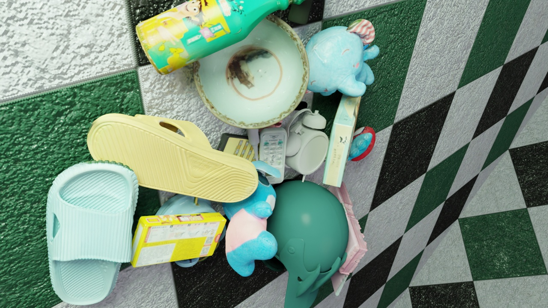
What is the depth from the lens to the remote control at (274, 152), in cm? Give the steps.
Edge pixels: (274, 127), (270, 184)
Physical size parallel to the image plane ≈ 11.0 cm
Apparent size = √((274 - 270)² + (184 - 127)²) = 57 px
Focal length ≈ 390 px
Distance = focal length · physical size / apparent size = 390 · 11.0 / 57 = 75.3 cm
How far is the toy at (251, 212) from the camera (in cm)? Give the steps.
Edge pixels: (252, 161), (247, 276)
Physical size parallel to the image plane ≈ 20.9 cm
Apparent size = √((252 - 247)² + (276 - 161)²) = 115 px
Distance = focal length · physical size / apparent size = 390 · 20.9 / 115 = 70.9 cm
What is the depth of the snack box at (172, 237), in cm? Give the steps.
Edge pixels: (132, 241), (219, 237)
Physical size parallel to the image plane ≈ 14.0 cm
Apparent size = √((219 - 132)² + (241 - 237)²) = 87 px
Distance = focal length · physical size / apparent size = 390 · 14.0 / 87 = 62.8 cm
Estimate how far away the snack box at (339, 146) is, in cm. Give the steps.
Edge pixels: (349, 96), (331, 186)
Physical size parallel to the image plane ≈ 19.0 cm
Apparent size = √((349 - 331)² + (186 - 96)²) = 92 px
Distance = focal length · physical size / apparent size = 390 · 19.0 / 92 = 80.5 cm
